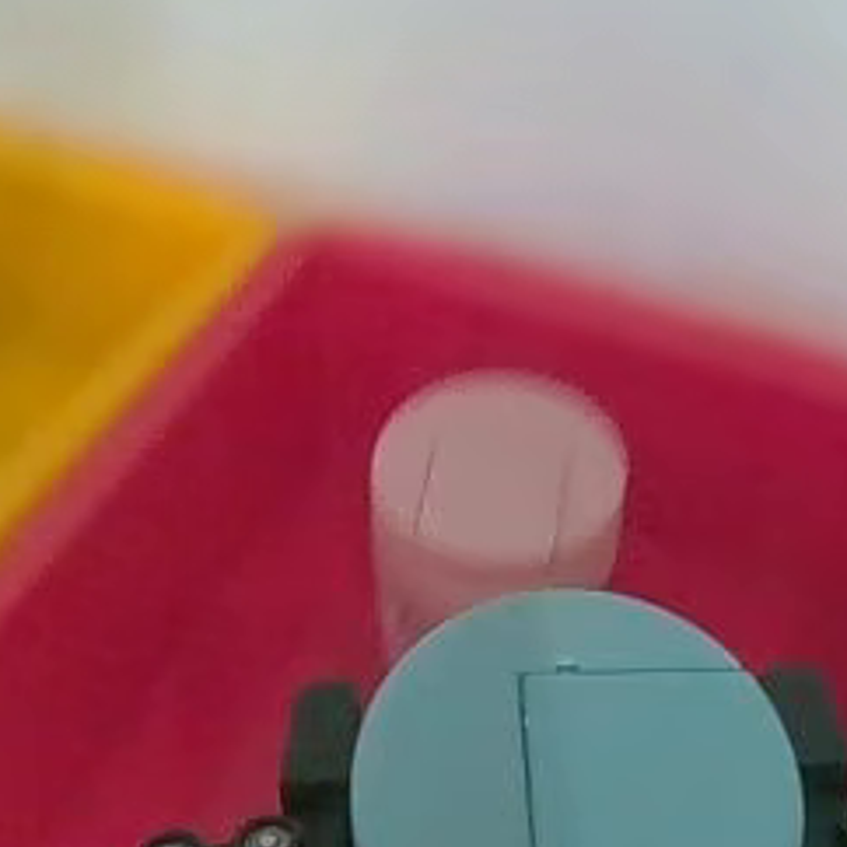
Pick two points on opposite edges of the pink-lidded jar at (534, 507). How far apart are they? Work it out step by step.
Actual size ≈ 5.0 cm
Edge pixels: (370, 522), (628, 499)
Size in the image = sqrt((628 - 370)^2 + (522 - 499)^2) = 259 px
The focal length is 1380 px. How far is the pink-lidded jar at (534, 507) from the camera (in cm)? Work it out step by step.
Depth = focal length * actual size / size in the image = 1380 * 5.0 / 259 = 26.6 cm
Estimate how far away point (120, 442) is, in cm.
29.1
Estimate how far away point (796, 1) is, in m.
0.30
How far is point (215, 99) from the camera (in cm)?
37.7
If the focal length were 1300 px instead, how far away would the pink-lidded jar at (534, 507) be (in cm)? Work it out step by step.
Depth = focal length * actual size / size in the image = 1300 * 5.0 / 259 = 25.1 cm
